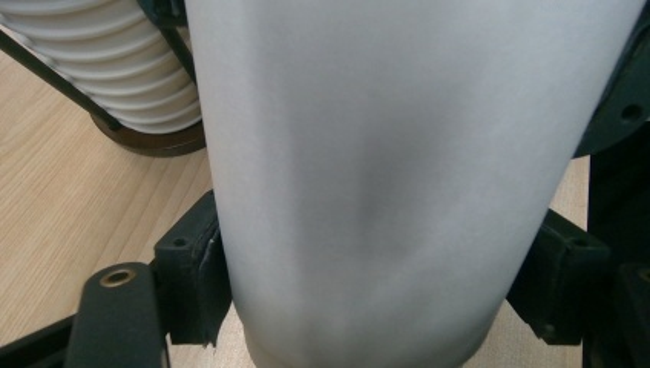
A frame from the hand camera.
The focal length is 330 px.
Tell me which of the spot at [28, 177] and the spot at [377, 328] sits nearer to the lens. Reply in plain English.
The spot at [377, 328], I think.
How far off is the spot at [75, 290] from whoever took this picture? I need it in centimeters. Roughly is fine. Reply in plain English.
It's about 18 cm away.
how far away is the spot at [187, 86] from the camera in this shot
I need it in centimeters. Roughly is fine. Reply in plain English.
The spot at [187, 86] sits about 18 cm away.
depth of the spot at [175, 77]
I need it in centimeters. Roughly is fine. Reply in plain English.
17 cm from the camera.
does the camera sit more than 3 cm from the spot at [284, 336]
yes
